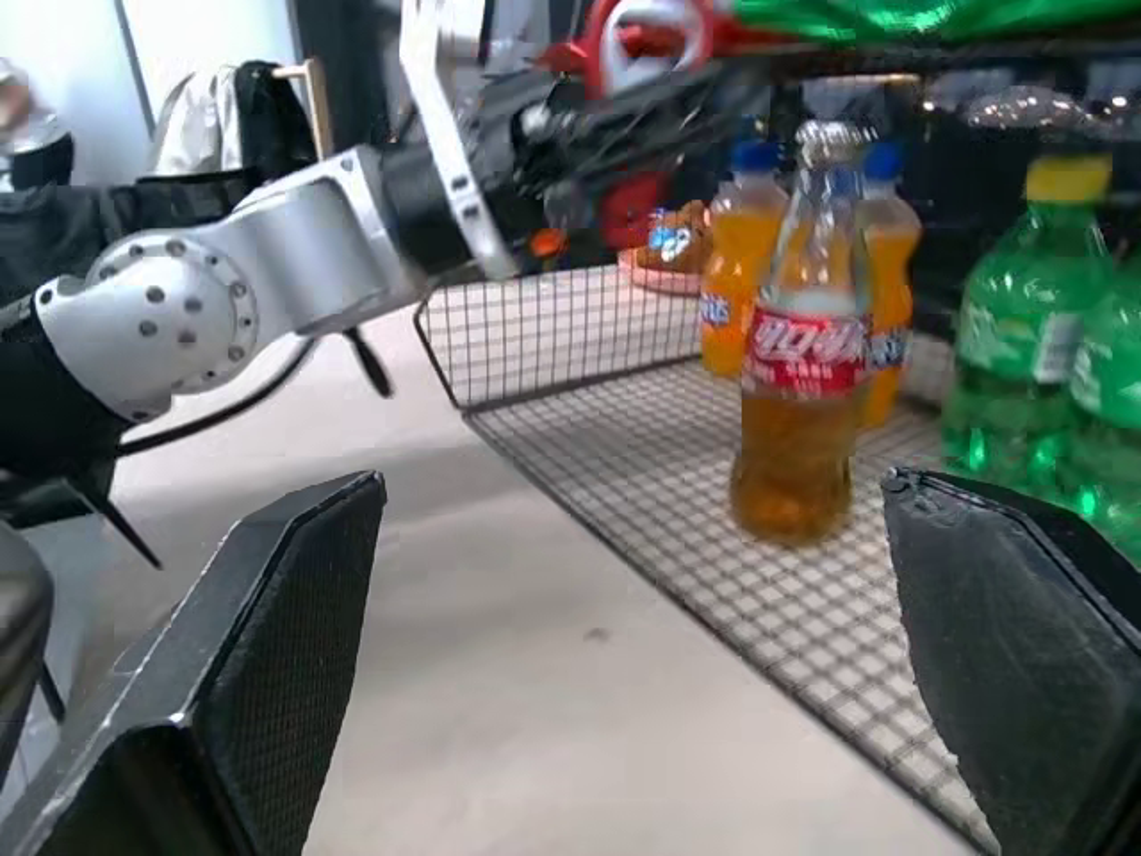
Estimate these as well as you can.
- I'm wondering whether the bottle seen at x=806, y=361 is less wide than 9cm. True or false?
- true
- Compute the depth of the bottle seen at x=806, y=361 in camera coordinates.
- 29.1cm
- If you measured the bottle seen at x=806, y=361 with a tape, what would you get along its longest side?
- 17.8cm
